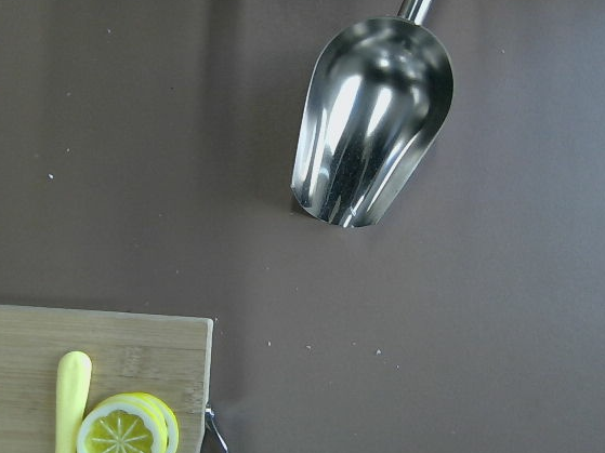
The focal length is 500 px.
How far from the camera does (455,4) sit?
1.251ft

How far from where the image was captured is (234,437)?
0.371 metres

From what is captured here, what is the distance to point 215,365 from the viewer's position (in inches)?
14.66

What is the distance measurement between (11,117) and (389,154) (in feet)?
0.934

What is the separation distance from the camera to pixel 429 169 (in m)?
0.379

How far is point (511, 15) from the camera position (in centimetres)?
38.2

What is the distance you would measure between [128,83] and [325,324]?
0.774ft

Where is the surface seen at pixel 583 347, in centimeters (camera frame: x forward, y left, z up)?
(37.7, -21.1, -9.1)

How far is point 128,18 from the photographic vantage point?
1.239 ft

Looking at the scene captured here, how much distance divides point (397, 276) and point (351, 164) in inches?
3.62

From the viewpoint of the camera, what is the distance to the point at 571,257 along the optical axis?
14.90 inches

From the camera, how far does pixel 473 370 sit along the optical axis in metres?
0.376

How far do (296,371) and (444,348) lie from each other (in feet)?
0.367

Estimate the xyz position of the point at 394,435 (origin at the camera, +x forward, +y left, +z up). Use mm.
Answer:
(374, -68, -155)

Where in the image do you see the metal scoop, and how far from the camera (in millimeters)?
[373,131], 352 millimeters
